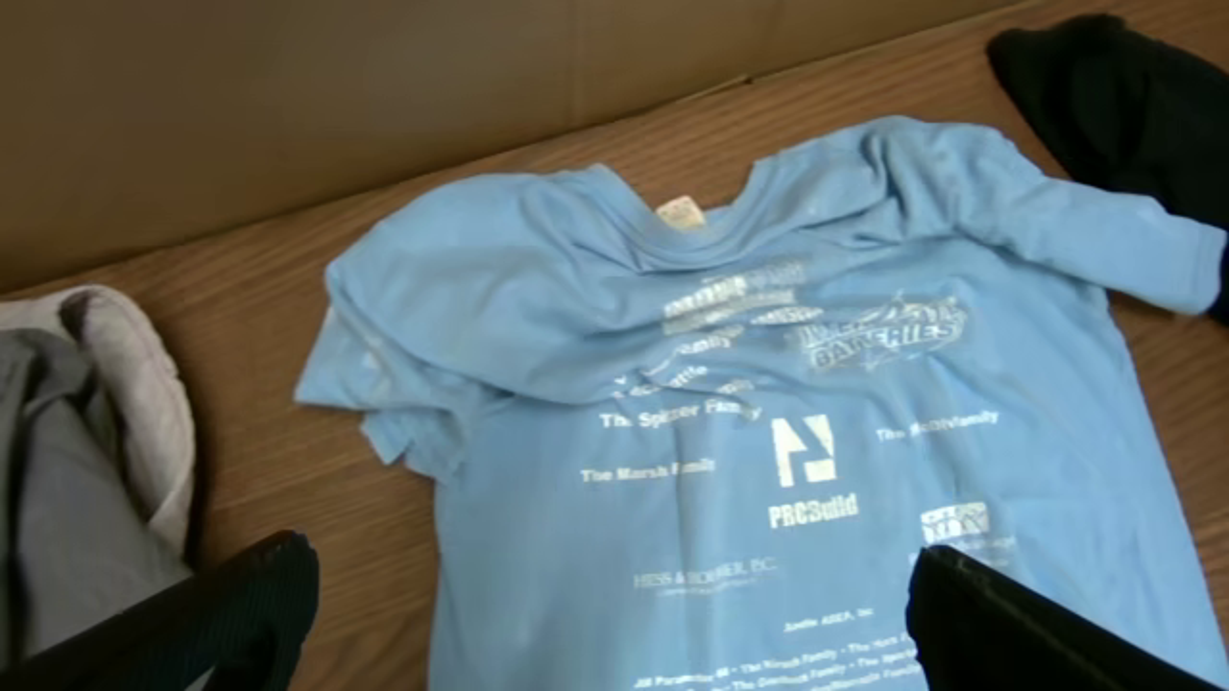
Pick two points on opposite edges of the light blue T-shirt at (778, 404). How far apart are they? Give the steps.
Real size ≈ 49.7 cm
Endpoints: (354, 408), (1143, 401)
Size in pixels = √((1143 − 354)² + (408 − 401)²) = 789 px
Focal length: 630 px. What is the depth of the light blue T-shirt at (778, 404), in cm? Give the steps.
Depth = focal length × real size / size in pixels = 630 × 49.7 / 789 = 39.7 cm
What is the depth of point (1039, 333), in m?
0.41
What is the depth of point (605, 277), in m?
0.37
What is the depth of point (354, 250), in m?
0.36
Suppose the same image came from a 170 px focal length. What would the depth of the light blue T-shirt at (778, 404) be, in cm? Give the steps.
Depth = focal length × real size / size in pixels = 170 × 49.7 / 789 = 10.7 cm
